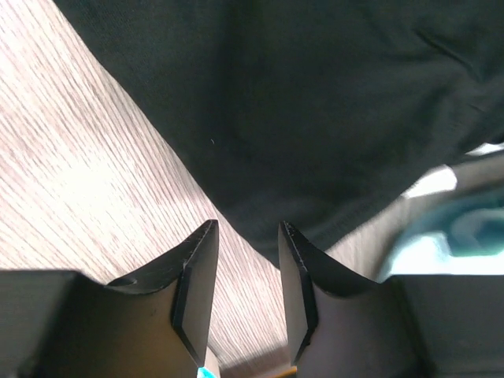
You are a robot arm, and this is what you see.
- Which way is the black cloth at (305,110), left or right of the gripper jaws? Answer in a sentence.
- The side of the gripper that the black cloth is on is the right.
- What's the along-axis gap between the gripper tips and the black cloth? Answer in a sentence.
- Along the gripper's pointing direction, the black cloth lies ahead of the fingertips by 3.0 cm.
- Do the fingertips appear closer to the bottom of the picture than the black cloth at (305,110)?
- Yes.
